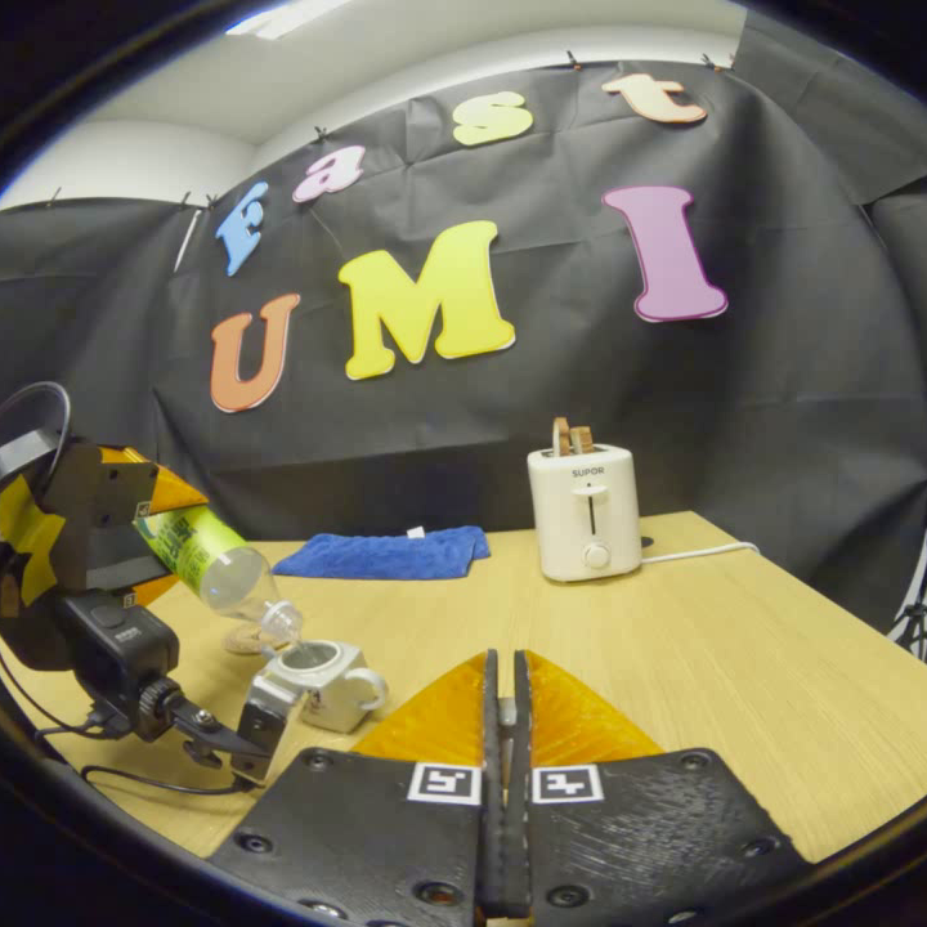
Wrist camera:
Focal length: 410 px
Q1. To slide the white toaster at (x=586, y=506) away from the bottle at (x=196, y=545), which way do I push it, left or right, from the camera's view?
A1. right

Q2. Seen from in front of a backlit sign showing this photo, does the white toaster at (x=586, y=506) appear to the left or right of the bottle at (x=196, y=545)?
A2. right

